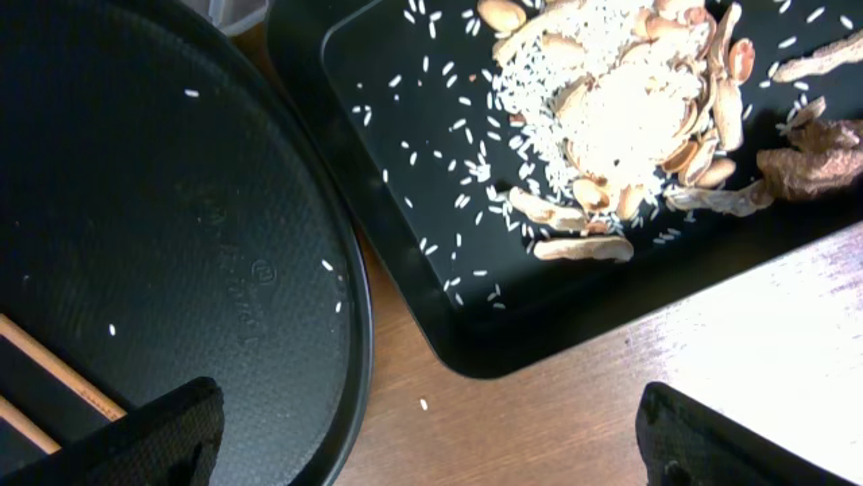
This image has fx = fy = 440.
From the current fingertip position, the black rectangular tray at (345, 42) is reached by moving 4.0 cm left, 7.1 cm up and 15.5 cm forward.
